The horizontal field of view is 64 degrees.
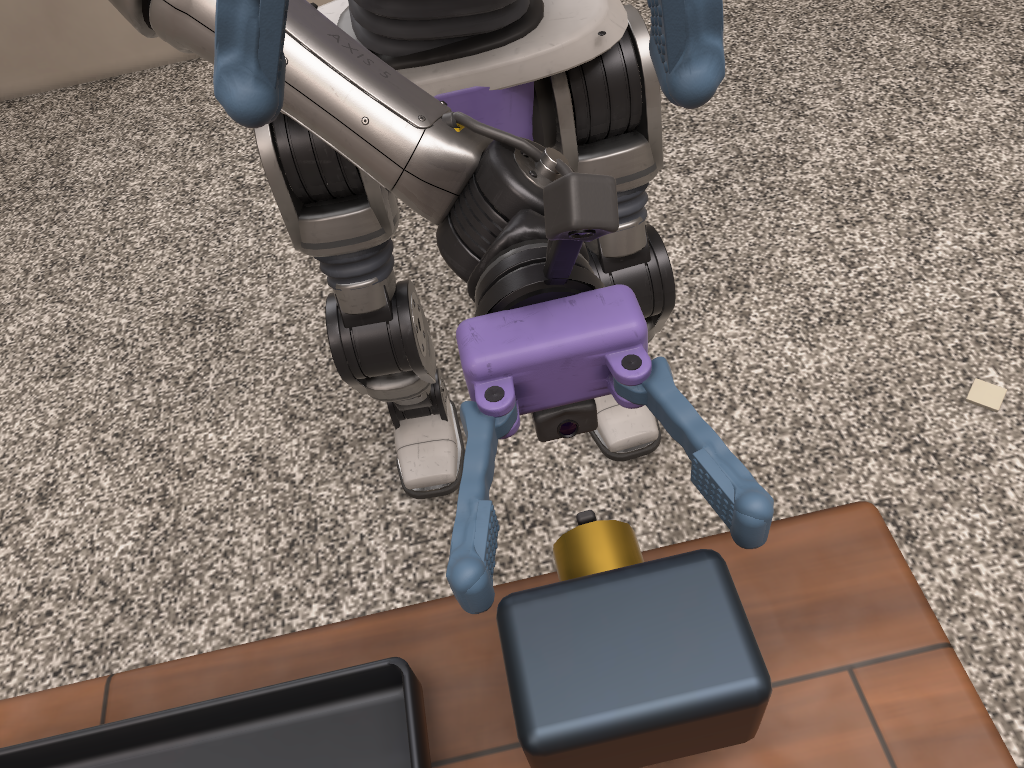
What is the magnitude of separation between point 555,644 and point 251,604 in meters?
1.11

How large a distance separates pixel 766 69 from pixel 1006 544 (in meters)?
1.28

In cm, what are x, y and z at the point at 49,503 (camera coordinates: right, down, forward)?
(-82.3, 21.3, 145.9)

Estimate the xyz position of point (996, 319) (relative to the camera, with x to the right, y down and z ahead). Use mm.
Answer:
(852, -113, 1441)

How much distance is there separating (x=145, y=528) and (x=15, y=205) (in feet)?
3.70

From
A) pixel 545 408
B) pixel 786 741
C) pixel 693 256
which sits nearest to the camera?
pixel 786 741

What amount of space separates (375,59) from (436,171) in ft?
0.24

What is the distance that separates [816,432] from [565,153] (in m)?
0.69

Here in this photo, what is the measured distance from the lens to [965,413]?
4.373ft

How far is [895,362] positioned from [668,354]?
38.5 cm

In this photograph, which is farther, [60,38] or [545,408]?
[60,38]

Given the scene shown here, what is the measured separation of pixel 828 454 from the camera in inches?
51.93

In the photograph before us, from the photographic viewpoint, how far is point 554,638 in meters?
0.29

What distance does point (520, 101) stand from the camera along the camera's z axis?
0.88 m

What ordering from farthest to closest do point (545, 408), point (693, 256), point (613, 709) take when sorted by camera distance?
1. point (693, 256)
2. point (545, 408)
3. point (613, 709)

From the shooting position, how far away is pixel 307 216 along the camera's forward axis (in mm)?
960

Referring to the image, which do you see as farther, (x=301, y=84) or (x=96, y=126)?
(x=96, y=126)

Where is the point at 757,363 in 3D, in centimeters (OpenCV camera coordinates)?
(43.4, -3.6, 144.9)

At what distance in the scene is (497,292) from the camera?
1.274 ft

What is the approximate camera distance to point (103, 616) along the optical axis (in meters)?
1.31

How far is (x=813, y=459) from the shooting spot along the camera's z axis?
4.320 feet

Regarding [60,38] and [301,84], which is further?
[60,38]

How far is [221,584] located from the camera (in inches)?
51.77
